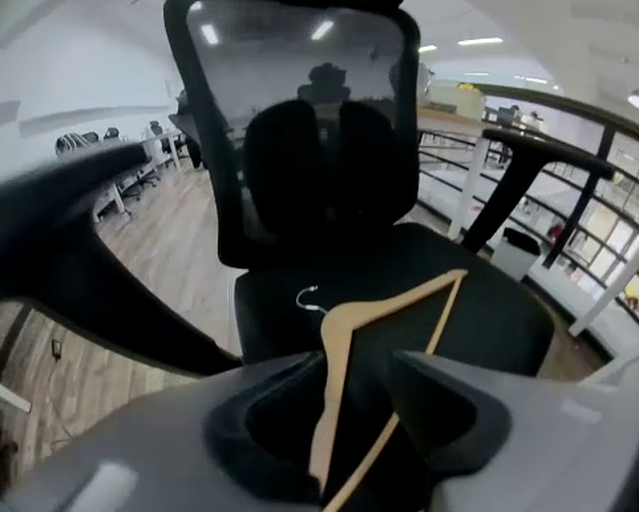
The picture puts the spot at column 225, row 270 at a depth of 1068mm.
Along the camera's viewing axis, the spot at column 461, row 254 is 346mm out.
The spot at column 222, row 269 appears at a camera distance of 1079mm.
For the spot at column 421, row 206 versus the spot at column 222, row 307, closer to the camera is the spot at column 222, row 307.
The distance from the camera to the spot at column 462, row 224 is 1016mm.
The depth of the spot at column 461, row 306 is 257mm.
